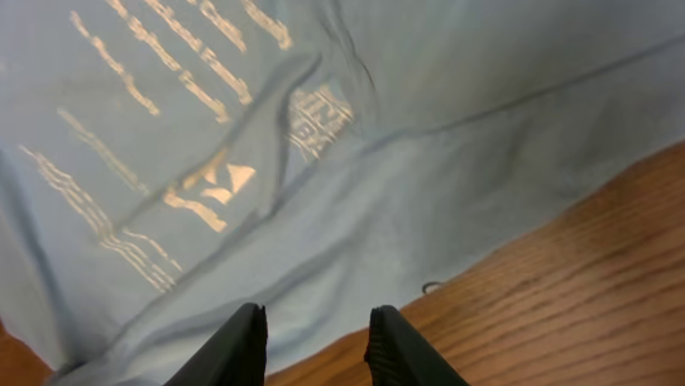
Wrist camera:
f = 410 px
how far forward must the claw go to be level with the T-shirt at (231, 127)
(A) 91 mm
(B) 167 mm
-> (B) 167 mm
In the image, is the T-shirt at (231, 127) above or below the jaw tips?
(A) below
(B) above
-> (B) above
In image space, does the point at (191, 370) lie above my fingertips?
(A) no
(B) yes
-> (A) no
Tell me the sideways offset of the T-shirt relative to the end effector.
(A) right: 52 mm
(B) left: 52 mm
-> (B) left: 52 mm
